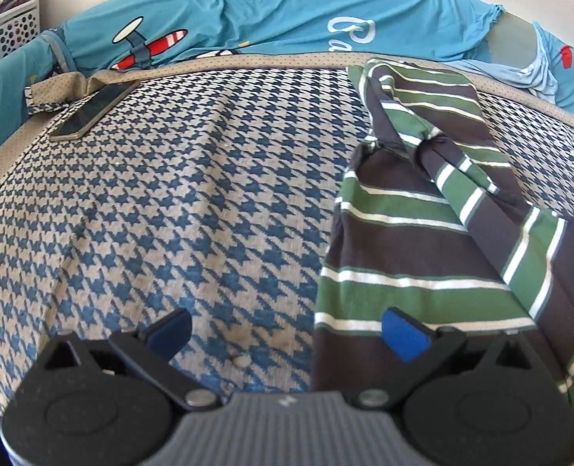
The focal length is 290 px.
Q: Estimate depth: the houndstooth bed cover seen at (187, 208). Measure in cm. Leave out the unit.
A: 21.7
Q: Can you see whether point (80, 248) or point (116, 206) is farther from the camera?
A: point (116, 206)
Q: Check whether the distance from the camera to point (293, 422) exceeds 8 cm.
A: No
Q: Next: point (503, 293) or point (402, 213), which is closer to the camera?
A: point (503, 293)
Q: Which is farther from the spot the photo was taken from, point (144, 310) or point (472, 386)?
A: point (144, 310)
